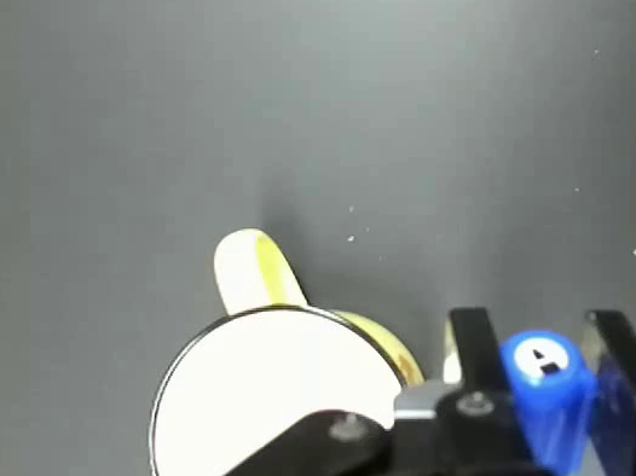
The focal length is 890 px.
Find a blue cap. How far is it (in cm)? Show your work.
Location: (542, 358)
Opposite edges: (536, 330), (575, 469)
Apparent span = sqrt((575 - 536)^2 + (469 - 330)^2) = 144 px
Physical span: about 2.6 cm
Distance from the camera = focal length * physical span / apparent span = 890 * 2.6 / 144 = 16.1 cm
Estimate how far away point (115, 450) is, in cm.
40.6
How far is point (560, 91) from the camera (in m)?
0.380
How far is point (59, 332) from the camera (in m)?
0.411
